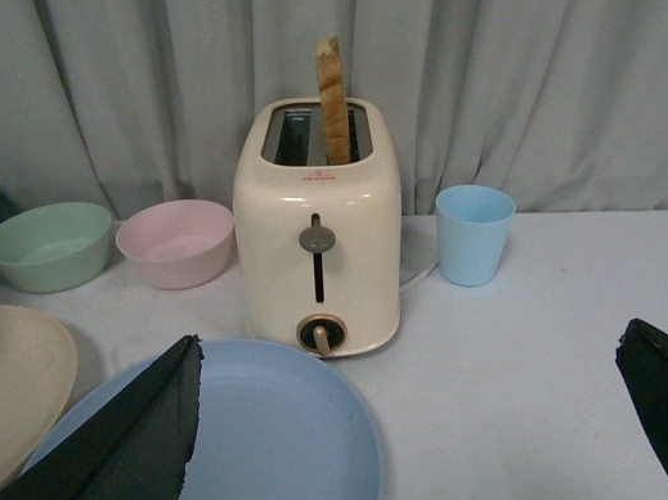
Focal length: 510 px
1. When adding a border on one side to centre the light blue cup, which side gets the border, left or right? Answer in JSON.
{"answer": "right"}
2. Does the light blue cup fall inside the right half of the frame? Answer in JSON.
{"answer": "yes"}
